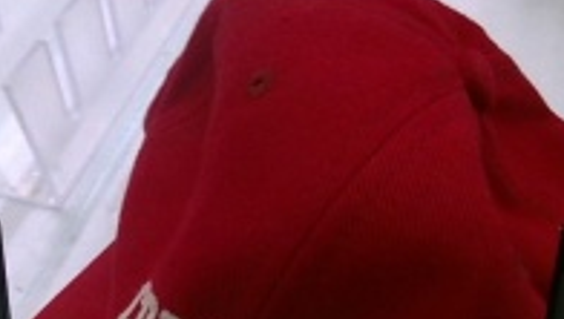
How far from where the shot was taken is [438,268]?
12.3 cm

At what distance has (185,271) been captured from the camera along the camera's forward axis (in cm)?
13.6

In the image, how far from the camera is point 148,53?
30.3cm

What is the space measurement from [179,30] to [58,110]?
110mm

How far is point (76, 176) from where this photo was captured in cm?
26.1

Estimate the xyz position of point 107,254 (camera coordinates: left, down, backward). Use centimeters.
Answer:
(6.6, 3.6, -22.8)

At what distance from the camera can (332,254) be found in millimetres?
126

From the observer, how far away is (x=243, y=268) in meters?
0.130

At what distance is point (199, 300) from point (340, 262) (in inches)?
1.27

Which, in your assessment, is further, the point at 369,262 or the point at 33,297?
the point at 33,297

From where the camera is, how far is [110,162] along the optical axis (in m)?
0.268

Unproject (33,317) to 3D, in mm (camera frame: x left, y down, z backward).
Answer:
(89, 56, -210)

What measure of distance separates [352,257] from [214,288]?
30 mm

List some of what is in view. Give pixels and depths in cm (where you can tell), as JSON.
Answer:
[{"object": "clear plastic slotted rack", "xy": [35, 35]}, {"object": "red cap", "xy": [381, 308], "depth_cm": 12.4}, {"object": "white worktop", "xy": [525, 7], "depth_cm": 34.3}]

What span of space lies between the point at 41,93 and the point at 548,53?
23.5cm

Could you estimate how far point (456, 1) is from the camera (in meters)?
0.348
